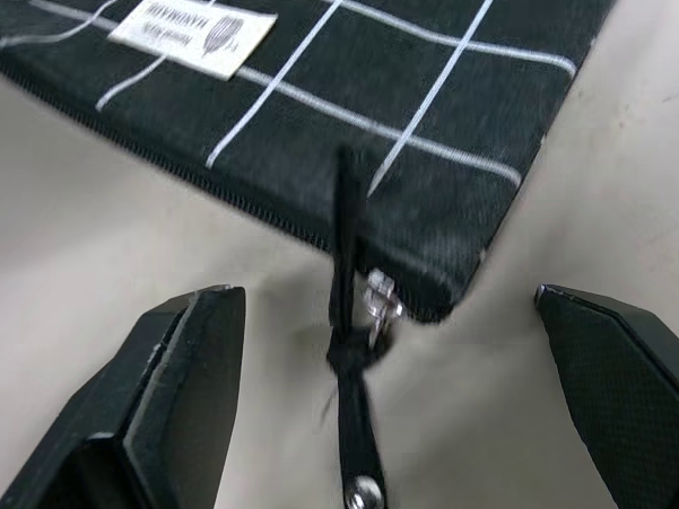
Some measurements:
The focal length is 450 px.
[request] So how far away from us is the spot at pixel 460,130 in this picture, in mm?
[reply] 112 millimetres
[request] In terms of distance to the camera, which is greater: the spot at pixel 340,339 or the spot at pixel 53,82?
[reply] the spot at pixel 53,82
[request] What's the difference between how far the spot at pixel 611,104 is and how far the spot at pixel 452,413 is from the camera, in mm?
[reply] 22 millimetres
